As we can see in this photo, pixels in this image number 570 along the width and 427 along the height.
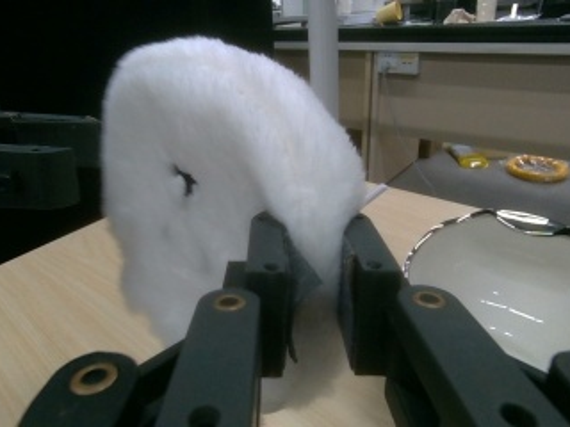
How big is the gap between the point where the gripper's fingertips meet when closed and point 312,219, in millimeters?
22

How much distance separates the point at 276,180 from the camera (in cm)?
9.1

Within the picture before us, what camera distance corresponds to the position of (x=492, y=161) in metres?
2.048

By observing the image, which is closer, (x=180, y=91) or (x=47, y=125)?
(x=180, y=91)

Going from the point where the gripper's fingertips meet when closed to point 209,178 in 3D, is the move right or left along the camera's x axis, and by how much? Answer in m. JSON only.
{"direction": "left", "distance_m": 0.028}

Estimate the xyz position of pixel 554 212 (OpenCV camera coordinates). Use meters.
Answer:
(1.091, -0.003, 1.595)

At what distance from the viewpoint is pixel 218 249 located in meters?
0.128

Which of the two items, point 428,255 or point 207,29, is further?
point 207,29

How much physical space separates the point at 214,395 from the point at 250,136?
0.198 feet

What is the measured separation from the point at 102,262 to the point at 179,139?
1.217ft

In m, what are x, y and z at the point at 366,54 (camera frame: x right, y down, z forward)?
(0.316, -0.624, 1.522)

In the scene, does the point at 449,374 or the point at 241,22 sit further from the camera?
the point at 241,22

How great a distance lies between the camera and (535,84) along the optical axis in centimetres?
125.3

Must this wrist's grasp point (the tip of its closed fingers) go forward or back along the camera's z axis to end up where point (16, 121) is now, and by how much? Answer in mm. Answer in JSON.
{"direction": "forward", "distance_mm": 67}

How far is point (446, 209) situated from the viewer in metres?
0.493

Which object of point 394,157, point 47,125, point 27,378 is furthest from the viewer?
point 394,157

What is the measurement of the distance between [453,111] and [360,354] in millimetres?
1540

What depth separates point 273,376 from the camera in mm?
78

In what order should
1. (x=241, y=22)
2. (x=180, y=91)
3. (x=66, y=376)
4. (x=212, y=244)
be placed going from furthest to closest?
(x=241, y=22) > (x=212, y=244) > (x=180, y=91) > (x=66, y=376)

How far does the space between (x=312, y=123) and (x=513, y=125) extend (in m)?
1.492

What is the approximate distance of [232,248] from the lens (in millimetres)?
120

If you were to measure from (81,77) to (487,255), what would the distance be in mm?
1128

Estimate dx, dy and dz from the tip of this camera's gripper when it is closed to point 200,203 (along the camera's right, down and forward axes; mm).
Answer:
(-33, -10, 15)

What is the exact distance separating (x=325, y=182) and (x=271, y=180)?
0.042 feet

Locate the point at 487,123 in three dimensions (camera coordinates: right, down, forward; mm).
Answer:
(715, -319, 1390)

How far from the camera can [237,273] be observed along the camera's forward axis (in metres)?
0.080

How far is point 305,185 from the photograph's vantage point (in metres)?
0.092
